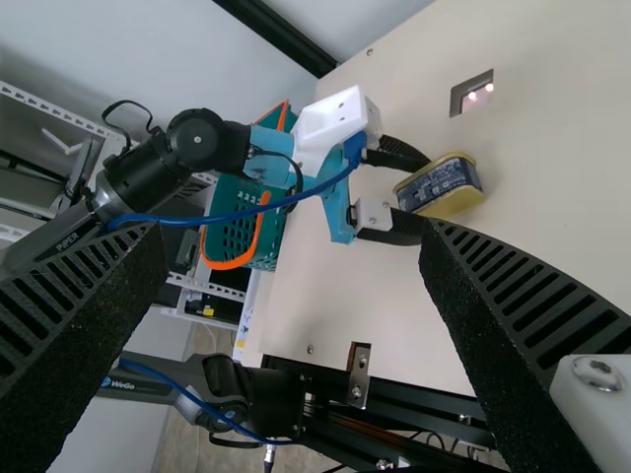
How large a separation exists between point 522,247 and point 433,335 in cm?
13.7

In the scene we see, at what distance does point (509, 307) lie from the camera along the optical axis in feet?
0.26

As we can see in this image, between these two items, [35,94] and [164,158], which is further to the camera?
[35,94]

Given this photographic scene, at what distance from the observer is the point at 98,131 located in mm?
1178

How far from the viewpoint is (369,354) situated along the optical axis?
51.1 cm

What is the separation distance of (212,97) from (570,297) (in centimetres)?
117.1

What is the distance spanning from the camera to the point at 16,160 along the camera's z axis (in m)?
1.40

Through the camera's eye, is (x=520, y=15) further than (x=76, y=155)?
No

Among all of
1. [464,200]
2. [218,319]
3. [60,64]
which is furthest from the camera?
[218,319]

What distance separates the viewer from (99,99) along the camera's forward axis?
1.23 m

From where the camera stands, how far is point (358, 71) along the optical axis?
759 millimetres

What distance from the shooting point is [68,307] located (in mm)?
79

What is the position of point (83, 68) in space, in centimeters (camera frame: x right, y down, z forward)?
(-66.5, -47.9, 109.2)

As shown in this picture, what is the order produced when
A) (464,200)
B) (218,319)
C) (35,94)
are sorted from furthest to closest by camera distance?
(218,319) > (35,94) > (464,200)

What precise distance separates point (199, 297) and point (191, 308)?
0.375 ft

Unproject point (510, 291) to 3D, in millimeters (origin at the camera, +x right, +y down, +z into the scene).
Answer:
(41, 12, 82)

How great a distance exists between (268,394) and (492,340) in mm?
534

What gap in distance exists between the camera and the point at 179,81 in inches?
42.12

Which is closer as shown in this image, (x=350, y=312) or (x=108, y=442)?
(x=350, y=312)

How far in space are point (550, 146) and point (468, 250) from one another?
1.272ft

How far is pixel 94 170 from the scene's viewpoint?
1176mm

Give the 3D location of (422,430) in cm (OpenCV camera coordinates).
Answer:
(11.9, 21.7, 43.0)

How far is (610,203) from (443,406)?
25.9 cm
